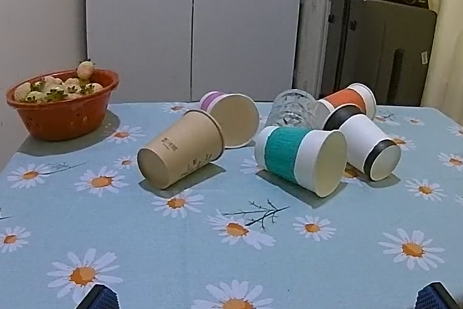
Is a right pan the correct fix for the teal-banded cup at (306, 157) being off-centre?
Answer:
Yes
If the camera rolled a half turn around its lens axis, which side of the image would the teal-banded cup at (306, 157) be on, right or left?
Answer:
Left
